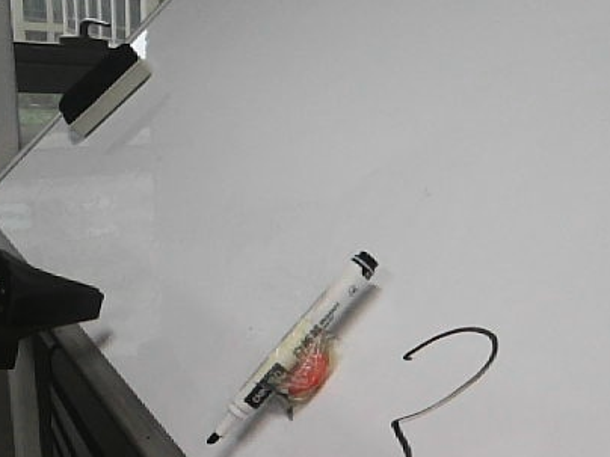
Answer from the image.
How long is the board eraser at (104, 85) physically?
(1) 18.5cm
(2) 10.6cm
2
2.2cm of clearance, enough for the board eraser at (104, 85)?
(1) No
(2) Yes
1
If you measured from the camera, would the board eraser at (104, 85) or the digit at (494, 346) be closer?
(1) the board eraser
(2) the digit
2
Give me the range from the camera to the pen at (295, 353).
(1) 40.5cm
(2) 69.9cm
1
